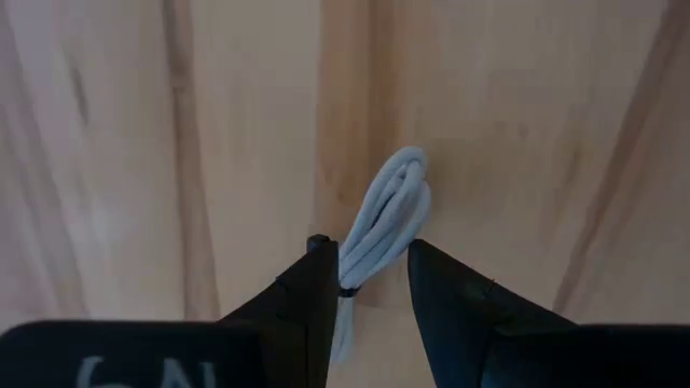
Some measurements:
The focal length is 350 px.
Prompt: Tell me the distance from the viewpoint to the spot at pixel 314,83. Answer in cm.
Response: roughly 10.9cm

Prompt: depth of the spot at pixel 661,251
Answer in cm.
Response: roughly 11.2cm

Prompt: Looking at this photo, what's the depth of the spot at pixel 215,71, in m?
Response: roughly 0.112m

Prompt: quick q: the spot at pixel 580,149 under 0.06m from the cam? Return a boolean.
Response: false

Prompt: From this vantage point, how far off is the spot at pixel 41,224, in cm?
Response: roughly 14.6cm

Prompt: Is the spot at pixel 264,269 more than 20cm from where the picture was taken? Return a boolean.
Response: false

